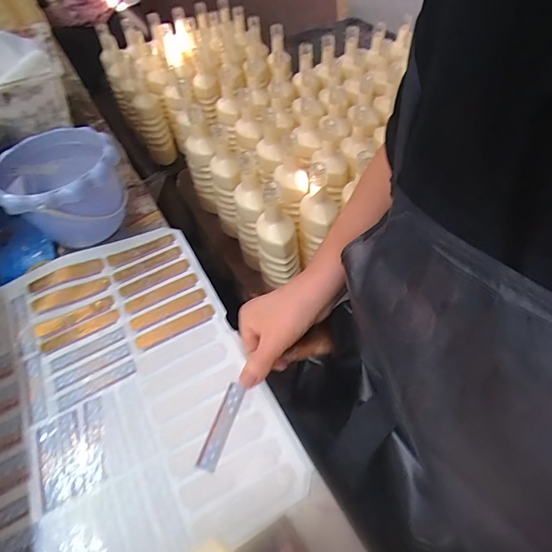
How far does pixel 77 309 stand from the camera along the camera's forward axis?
48.5 centimetres

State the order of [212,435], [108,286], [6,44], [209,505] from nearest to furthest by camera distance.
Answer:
[209,505]
[212,435]
[108,286]
[6,44]

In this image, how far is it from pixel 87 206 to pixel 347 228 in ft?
1.04

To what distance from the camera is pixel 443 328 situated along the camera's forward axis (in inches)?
8.54

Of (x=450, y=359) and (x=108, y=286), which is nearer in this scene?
(x=450, y=359)

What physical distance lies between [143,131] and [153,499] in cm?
99.4

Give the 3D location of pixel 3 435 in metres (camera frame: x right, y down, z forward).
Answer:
(-0.271, 0.159, 0.392)

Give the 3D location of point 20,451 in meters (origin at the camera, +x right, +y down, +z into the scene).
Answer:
(-0.247, 0.171, 0.382)

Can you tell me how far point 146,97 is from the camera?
41.32 inches

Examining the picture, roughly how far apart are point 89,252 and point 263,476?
36.3cm

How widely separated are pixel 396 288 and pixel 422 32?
0.17m

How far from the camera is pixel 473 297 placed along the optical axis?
20.2 cm

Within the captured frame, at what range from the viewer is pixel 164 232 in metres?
0.56

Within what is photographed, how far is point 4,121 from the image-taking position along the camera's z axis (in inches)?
24.78

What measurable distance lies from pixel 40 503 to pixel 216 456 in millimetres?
159

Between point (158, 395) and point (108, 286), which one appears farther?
point (108, 286)

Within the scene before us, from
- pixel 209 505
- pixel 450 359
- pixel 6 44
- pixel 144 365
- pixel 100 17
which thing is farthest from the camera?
pixel 100 17

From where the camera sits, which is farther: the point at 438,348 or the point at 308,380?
the point at 308,380

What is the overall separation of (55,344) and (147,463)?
0.19 metres

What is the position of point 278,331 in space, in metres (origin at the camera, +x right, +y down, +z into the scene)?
(0.003, 0.054, 0.373)

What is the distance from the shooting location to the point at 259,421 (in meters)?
0.38

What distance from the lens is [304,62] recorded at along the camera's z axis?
100.0 cm

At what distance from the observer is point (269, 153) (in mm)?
836
